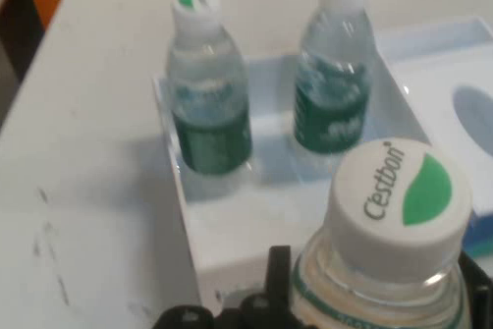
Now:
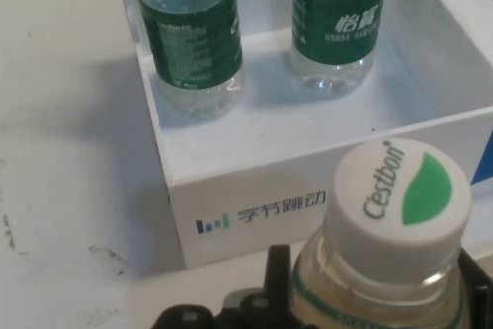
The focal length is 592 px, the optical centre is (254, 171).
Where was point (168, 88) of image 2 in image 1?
[193, 173]
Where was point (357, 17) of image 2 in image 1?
[345, 122]
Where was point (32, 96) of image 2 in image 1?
[78, 171]
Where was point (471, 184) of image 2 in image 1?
hidden
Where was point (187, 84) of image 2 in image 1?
[208, 175]
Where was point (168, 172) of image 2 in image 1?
[196, 257]
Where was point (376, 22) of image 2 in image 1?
[360, 124]
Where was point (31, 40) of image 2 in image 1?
[75, 120]
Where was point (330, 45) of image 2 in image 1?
[324, 142]
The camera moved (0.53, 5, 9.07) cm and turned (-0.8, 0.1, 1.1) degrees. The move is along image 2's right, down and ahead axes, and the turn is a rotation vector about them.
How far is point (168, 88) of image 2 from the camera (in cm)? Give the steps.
Same point in image 1: (193, 173)
Lens distortion: small
Without the rotation = (193, 173) rotated by (0.8, -0.1, -1.1) degrees = (192, 166)
Shift in y = 166 - 88 = 78 px
Pixels from centre = 166 - 171 = -5 px
Depth = (focal length × move down - pixels from centre × move ahead) / shift = (592 × 5 - (-5) × 9.07) / 78 = (2960 - (-45.35)) / 78 = 3005.35 / 78 = 38.5 cm
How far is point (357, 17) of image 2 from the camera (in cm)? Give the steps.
Same point in image 1: (345, 122)
Lens distortion: small
Without the rotation = (345, 122) rotated by (0.8, -0.1, -1.1) degrees = (343, 112)
Shift in y = 112 - 17 = 95 px
Pixels from centre = 112 - 171 = -59 px
Depth = (focal length × move down - pixels from centre × move ahead) / shift = (592 × 5 - (-59) × 9.07) / 95 = (2960 - (-535.13)) / 95 = 3495.13 / 95 = 36.8 cm
